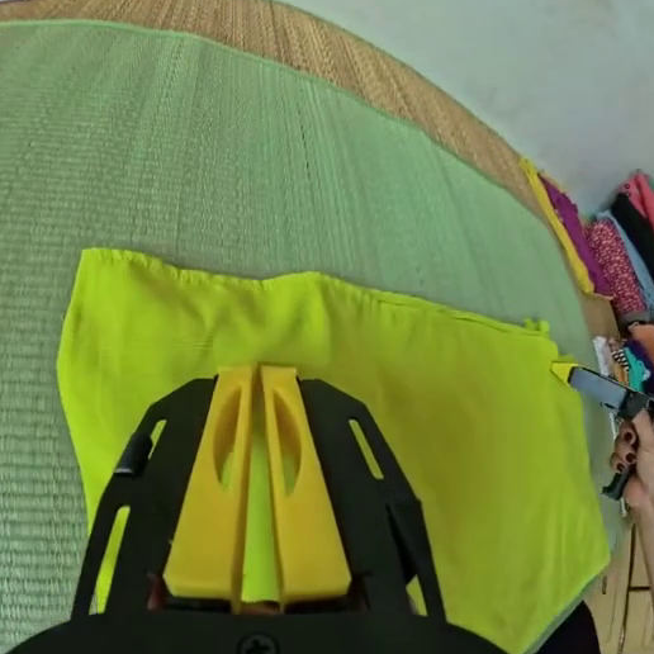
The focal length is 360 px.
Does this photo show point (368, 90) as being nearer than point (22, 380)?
No

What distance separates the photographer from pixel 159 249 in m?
0.241

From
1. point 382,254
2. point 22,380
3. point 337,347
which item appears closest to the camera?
point 22,380

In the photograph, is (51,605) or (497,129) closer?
(51,605)

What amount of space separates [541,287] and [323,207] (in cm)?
52.9

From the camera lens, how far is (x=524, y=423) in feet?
1.343

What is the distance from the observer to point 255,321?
0.777 feet

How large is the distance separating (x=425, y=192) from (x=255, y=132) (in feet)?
0.854

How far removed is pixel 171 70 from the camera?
0.327 m

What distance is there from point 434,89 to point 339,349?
828 mm

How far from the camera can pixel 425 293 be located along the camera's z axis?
1.316 feet

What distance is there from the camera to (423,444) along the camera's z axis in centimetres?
29.5

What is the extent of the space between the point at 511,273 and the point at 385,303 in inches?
14.52

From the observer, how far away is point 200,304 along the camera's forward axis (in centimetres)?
21.9

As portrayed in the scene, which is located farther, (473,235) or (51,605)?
(473,235)

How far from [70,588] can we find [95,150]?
326 mm

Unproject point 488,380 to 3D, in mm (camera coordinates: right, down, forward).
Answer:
(189, 56, 393)

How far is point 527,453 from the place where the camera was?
39.3 cm

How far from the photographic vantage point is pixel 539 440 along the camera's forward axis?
1.382 feet

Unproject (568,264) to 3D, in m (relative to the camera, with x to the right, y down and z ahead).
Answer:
(0.675, -0.192, 0.882)

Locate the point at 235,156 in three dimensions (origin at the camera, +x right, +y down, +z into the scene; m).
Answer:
(-0.082, -0.168, 0.321)

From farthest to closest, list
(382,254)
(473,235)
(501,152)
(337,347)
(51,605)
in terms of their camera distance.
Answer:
(501,152) > (473,235) > (382,254) > (337,347) > (51,605)

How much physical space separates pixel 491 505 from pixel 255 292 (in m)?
0.310
